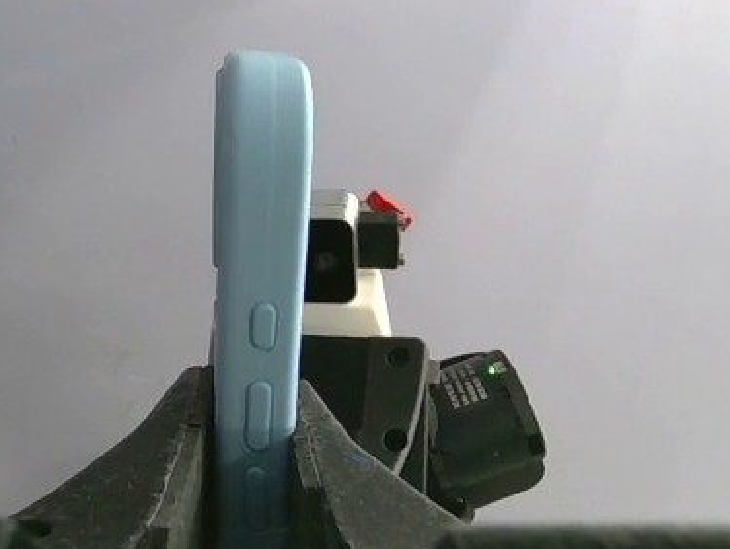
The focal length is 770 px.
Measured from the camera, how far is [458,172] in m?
0.755

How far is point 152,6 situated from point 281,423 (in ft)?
2.416

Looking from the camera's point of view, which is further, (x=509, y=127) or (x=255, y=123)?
(x=509, y=127)

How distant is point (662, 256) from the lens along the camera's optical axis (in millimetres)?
777

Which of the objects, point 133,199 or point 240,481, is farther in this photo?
point 133,199

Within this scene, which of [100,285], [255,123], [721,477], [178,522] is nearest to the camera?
[178,522]

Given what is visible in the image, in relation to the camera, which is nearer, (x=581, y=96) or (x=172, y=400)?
(x=172, y=400)

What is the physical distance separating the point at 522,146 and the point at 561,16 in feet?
0.422

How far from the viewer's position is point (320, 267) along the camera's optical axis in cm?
30.7

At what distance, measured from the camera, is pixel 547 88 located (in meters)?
0.760

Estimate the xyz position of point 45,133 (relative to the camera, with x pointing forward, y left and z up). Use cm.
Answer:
(73.9, 32.2, 14.4)

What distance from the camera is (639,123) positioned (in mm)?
767

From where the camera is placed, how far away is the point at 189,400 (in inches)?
4.76

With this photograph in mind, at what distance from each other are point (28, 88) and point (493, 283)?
0.504 metres

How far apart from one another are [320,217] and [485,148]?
487 mm

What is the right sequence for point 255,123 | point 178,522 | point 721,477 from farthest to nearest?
point 721,477 > point 255,123 > point 178,522

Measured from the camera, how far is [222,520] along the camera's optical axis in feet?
0.366

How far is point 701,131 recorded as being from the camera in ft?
2.534

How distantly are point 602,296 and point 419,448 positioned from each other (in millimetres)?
541

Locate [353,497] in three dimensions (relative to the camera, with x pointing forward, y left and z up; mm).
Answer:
(86, 1, -25)

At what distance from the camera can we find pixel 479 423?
0.359m

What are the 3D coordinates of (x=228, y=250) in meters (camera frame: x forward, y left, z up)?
(0.104, 0.019, 0.003)

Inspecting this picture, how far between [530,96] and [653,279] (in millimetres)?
212
